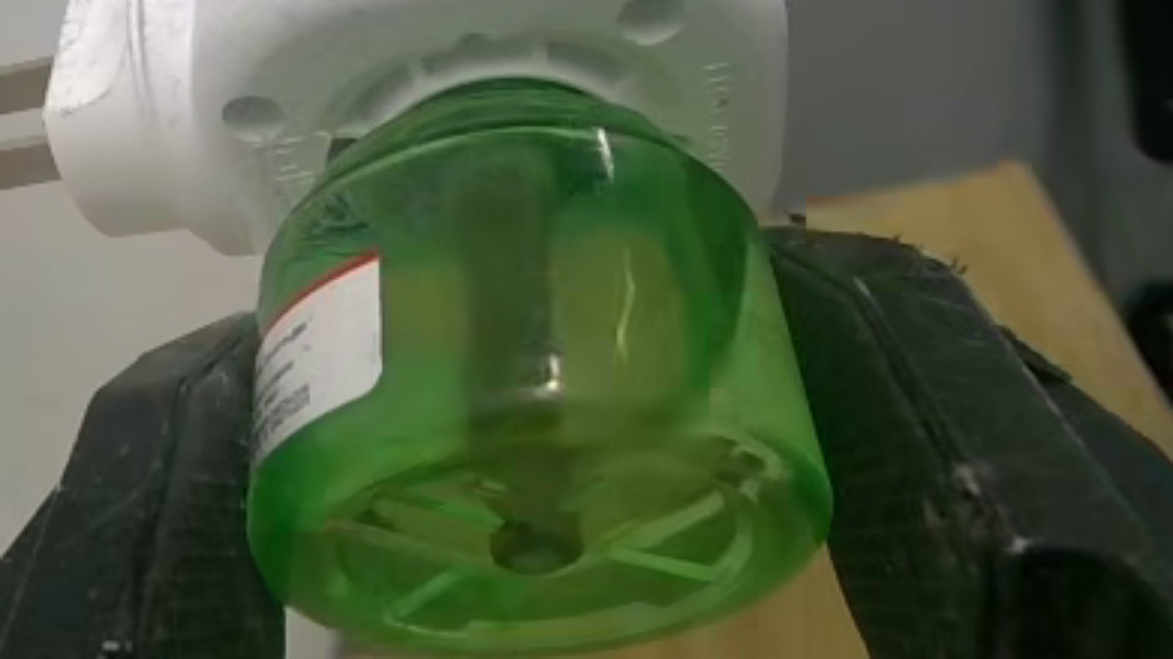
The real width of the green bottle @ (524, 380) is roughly 0.04 m.
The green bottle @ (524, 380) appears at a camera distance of 0.07 m.
